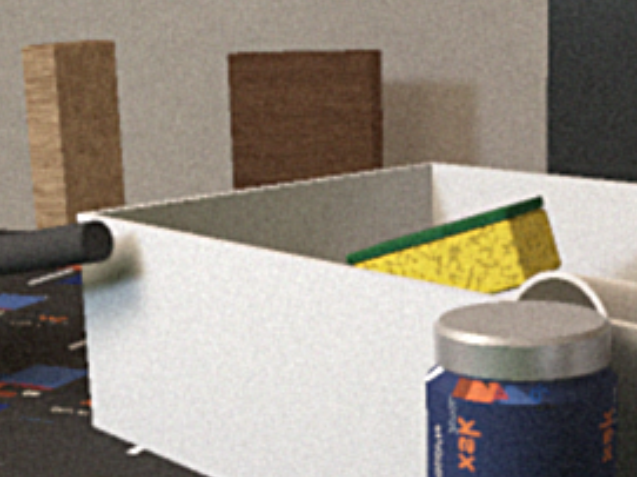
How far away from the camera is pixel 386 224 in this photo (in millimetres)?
905

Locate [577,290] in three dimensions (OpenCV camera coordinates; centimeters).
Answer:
(12.5, 2.6, 70.5)

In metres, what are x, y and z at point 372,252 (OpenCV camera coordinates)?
(0.027, 0.007, 0.724)

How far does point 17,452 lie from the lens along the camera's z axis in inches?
29.50

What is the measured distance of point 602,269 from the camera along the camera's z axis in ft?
2.70

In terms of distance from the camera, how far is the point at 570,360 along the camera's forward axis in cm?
45.1

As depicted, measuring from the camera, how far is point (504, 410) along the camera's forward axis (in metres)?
0.45

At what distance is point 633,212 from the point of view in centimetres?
80.2

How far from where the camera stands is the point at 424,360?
1.856ft

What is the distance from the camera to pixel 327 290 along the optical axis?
1.995 feet

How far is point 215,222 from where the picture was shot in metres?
0.82
